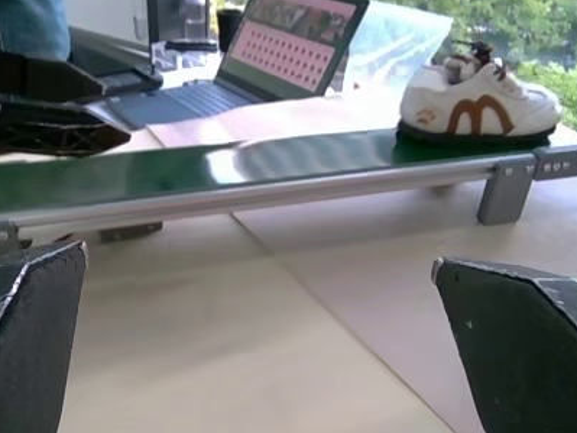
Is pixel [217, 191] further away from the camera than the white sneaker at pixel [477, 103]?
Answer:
no
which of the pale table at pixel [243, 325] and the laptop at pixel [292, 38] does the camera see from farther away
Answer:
The laptop is further away.
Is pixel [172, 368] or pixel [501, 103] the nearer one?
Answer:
Pixel [172, 368] is closer to the camera.
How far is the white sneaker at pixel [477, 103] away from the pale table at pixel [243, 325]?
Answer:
The distance is about 29.7 cm.
